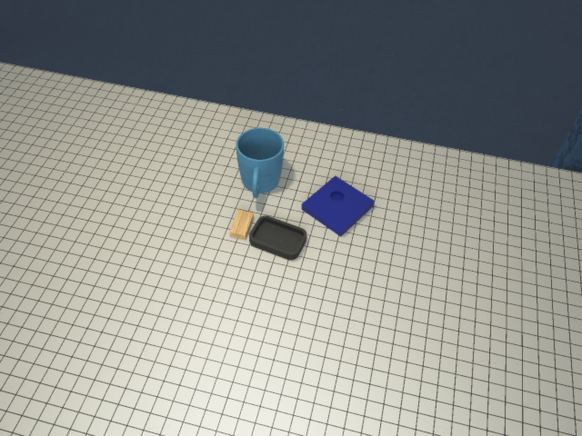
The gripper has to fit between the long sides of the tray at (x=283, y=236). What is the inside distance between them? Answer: 2.1 inches
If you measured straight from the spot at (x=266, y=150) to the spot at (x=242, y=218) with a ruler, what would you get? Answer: 6.3 inches
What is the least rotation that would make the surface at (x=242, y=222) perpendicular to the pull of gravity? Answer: 0°
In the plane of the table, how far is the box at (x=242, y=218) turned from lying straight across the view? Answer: 77°
